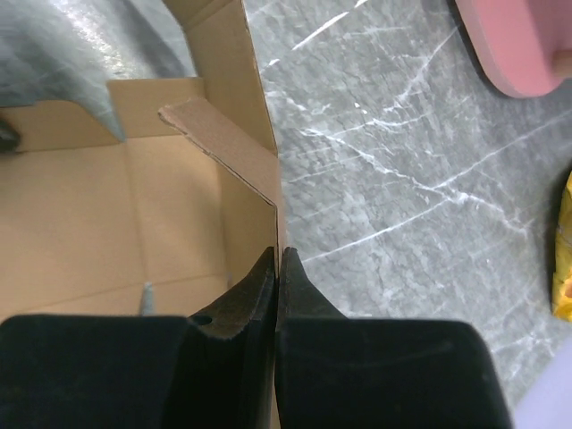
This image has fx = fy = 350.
distance from camera to point <349, 90>:
12.1 in.
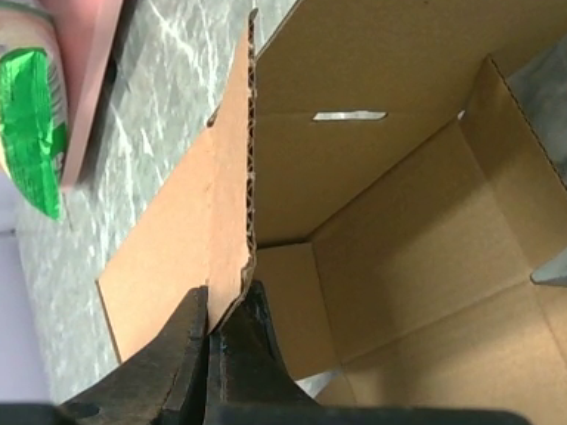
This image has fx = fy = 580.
distance from camera to point <502, 43>:
6.7 in.
